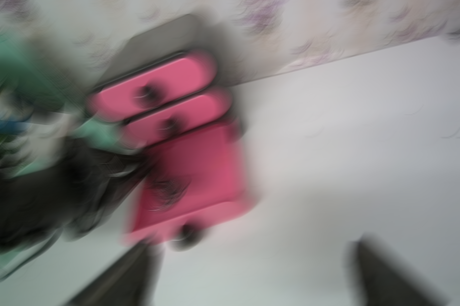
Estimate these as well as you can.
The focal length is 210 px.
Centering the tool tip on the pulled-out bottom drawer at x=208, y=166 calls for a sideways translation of 7.5cm to the left.
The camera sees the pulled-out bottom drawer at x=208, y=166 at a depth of 36.6cm.
